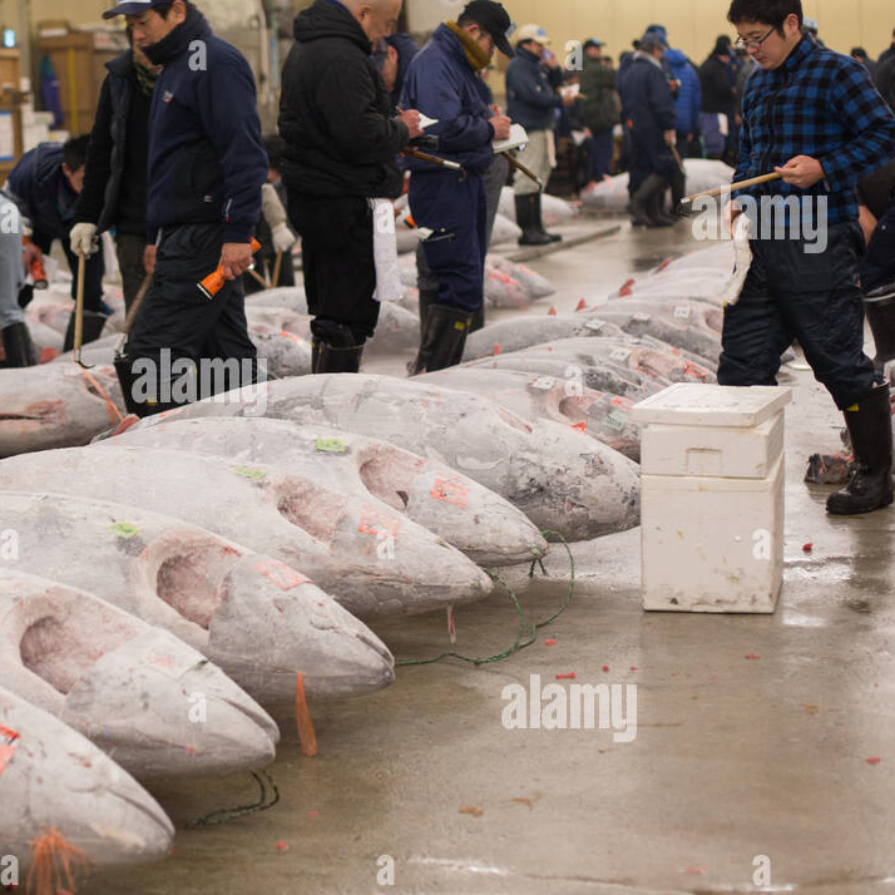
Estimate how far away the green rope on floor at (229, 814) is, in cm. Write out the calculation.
Edges: (195, 827), (266, 771)
Actual size ≈ 18.7 cm
Size in the image = √((266 − 195)² + (827 − 771)²) = 90 px
Focal length ≈ 1750 px
Depth = focal length × actual size / size in the image = 1750 × 18.7 / 90 = 363.6 cm
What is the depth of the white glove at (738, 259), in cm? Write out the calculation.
Edges: (743, 211), (730, 305)
Actual size ≈ 30.4 cm
Size in the image = √((743 − 730)² + (305 − 211)²) = 95 px
Depth = focal length × actual size / size in the image = 1750 × 30.4 / 95 = 560.0 cm
